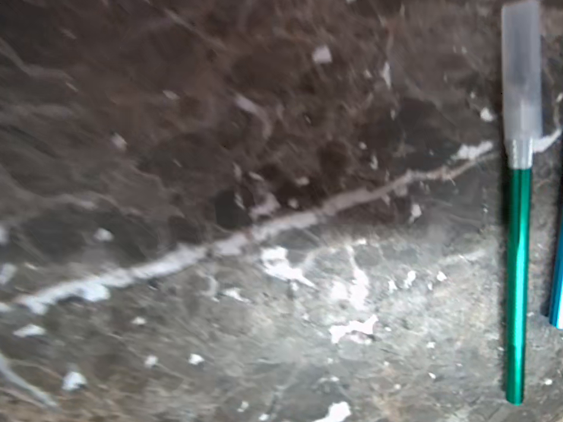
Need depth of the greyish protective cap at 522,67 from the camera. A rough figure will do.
The camera sees the greyish protective cap at 522,67 at a depth of 5 inches.
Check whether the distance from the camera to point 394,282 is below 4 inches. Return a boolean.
false
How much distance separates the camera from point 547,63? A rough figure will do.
The camera is separated from point 547,63 by 5 inches.
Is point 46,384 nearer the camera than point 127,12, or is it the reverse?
In the comparison between point 46,384 and point 127,12, the closer to the camera is point 127,12.
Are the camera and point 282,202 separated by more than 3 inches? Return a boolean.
true
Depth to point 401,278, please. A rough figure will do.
Along the camera's viewing axis, point 401,278 is 6 inches out.
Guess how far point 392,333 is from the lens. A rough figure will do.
Along the camera's viewing axis, point 392,333 is 6 inches out.
